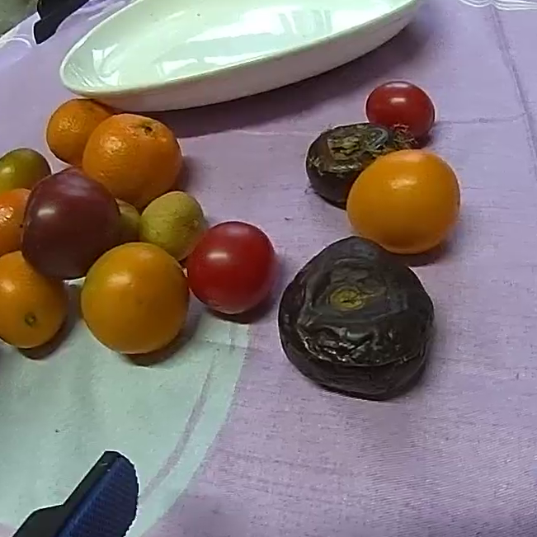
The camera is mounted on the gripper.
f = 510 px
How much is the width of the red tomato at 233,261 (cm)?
2.8
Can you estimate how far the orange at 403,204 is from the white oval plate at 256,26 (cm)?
24.8
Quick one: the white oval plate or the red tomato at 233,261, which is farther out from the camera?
white oval plate
